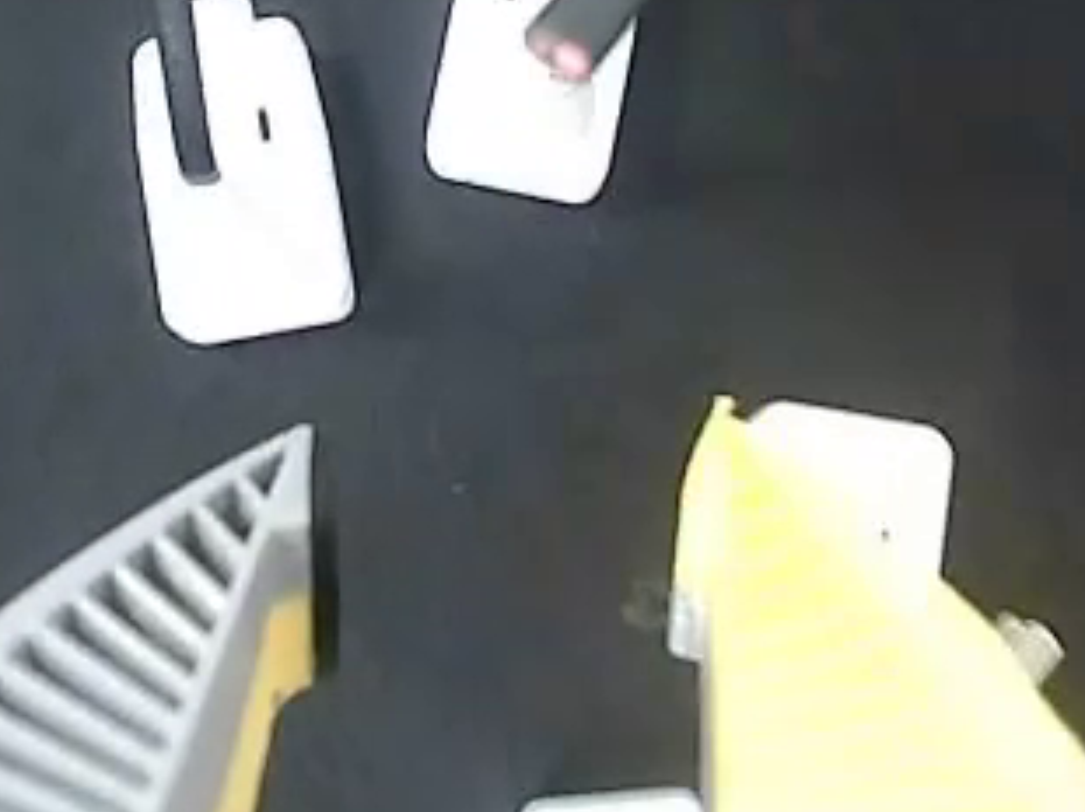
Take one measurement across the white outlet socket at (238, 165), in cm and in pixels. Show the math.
Physical size ≈ 2.9 cm
Edge pixels: (143, 180), (329, 151)
Size in the image = sqrt((329 - 143)^2 + (180 - 151)^2) = 188 px
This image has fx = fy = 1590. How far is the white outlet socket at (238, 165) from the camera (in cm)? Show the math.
Depth = focal length * physical size / size in the image = 1590 * 2.9 / 188 = 24.5 cm
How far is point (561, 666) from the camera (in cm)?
25.9
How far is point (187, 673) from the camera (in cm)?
9.9
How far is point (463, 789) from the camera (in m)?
0.257
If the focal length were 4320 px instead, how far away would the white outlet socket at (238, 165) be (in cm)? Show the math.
Depth = focal length * physical size / size in the image = 4320 * 2.9 / 188 = 66.6 cm
